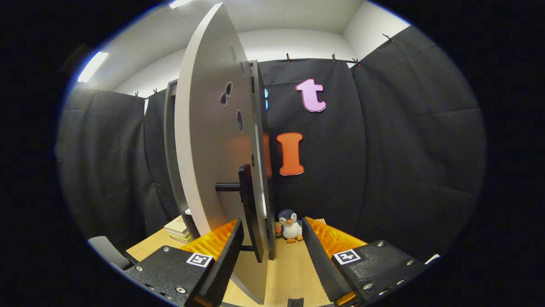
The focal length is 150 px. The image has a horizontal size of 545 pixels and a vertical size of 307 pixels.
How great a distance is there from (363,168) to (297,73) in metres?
0.937

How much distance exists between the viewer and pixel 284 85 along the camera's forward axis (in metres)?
0.981

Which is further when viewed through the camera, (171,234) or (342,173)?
(342,173)

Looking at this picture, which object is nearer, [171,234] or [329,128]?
[171,234]

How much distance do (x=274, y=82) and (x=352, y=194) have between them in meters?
1.103

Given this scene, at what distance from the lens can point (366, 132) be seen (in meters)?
0.935

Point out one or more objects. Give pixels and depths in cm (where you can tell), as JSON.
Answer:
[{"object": "small penguin plush", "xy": [289, 224], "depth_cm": 73.3}, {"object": "wooden tabletop", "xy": [293, 271]}]

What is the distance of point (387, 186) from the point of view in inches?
34.05

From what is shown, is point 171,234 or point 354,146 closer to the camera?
point 171,234

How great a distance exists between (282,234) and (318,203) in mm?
379

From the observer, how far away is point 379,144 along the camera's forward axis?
88.2 cm

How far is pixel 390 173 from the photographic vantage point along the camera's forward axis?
85.5 cm

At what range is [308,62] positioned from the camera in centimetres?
95.1

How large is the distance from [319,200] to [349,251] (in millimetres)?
1004

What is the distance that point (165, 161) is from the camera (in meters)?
1.001

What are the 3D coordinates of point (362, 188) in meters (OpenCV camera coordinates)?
(0.666, 0.293, 0.930)

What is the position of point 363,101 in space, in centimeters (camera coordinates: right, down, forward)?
(68.2, -45.5, 91.0)
